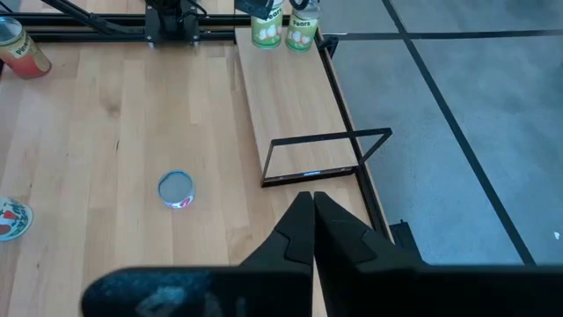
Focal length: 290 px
### Less than 100 centimeters from the camera: is that where the point at 405,31 is?
A. Yes B. No
B

### Ranking the point at 392,18 and the point at 493,238 by distance from the camera, which comes out farther?
A. the point at 392,18 B. the point at 493,238
A

### how far is the point at 392,18 from the point at 493,238 in real life
A. 288 centimeters B. 181 centimeters
B

